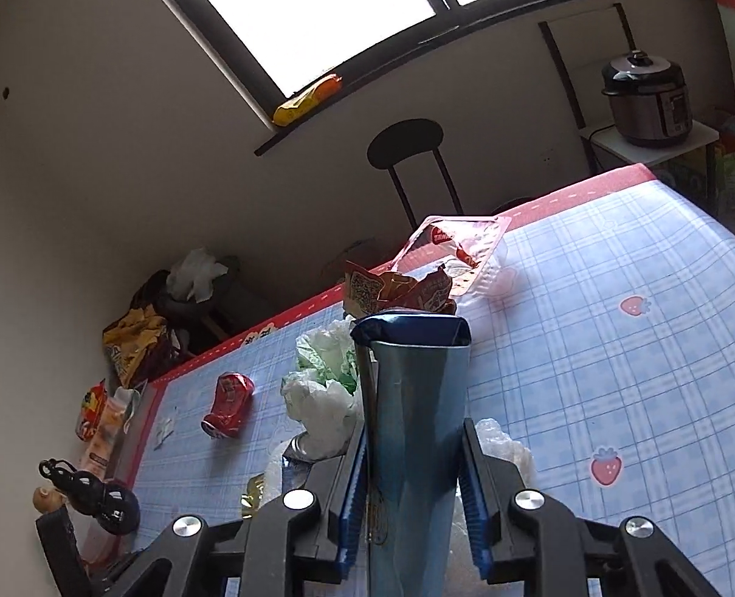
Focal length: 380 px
Taking depth into account, what's the distance between the flattened blue carton at 411,476 and pixel 540,31? Round it. Tell me briefly.
~136 centimetres
please estimate depth for the flattened blue carton at 411,476
Round it. Answer in a sentence.
I'd say 9 centimetres.
If I drew a straight line from pixel 267,428 to pixel 690,348, how long would it be? Round it. Tell me briefly.
~51 centimetres
Find out if pixel 523,137 is farther than 80 centimetres from the camera
Yes or no?
yes
